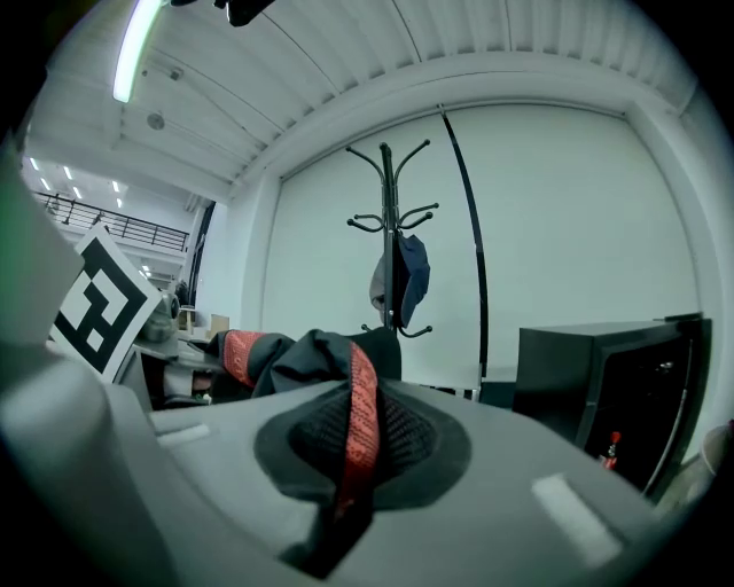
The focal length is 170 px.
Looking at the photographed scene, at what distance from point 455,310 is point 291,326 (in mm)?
1115

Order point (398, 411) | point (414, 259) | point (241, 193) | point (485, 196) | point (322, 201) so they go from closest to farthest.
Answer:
point (398, 411)
point (414, 259)
point (485, 196)
point (322, 201)
point (241, 193)

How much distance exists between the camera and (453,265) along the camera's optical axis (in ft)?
2.525

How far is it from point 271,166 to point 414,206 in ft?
5.785

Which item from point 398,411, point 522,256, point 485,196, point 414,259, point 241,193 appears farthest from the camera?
point 241,193

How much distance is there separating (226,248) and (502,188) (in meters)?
2.658

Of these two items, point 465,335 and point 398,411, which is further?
point 465,335

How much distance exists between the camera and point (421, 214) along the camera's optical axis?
87.7 centimetres

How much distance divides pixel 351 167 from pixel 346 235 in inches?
23.98

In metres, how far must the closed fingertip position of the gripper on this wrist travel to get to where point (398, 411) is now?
0.038

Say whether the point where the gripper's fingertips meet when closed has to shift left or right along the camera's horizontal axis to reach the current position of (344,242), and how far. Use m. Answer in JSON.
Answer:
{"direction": "left", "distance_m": 0.146}

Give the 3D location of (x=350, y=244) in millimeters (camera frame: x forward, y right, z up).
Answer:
(1073, -112, 294)

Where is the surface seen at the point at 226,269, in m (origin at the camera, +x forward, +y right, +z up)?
(1.634, -1.605, 0.238)

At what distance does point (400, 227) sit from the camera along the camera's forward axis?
504 mm

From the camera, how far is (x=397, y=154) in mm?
1009

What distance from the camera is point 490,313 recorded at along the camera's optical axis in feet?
2.194

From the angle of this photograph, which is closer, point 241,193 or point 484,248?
point 484,248

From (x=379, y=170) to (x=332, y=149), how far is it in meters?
1.227

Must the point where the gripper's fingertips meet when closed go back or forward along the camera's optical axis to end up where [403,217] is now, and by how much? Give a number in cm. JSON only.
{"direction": "forward", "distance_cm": 44.6}

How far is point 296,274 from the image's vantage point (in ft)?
4.224

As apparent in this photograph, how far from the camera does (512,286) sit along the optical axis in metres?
0.636

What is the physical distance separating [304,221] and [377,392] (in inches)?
59.01

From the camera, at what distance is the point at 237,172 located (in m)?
1.776

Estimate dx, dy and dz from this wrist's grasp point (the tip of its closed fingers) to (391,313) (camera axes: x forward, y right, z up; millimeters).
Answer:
(361, 72, -9)

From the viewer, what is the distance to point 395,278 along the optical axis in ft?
1.593

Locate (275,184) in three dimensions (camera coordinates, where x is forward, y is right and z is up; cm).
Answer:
(162.2, -103.3, 120.0)

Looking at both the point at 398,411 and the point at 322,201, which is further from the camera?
the point at 322,201
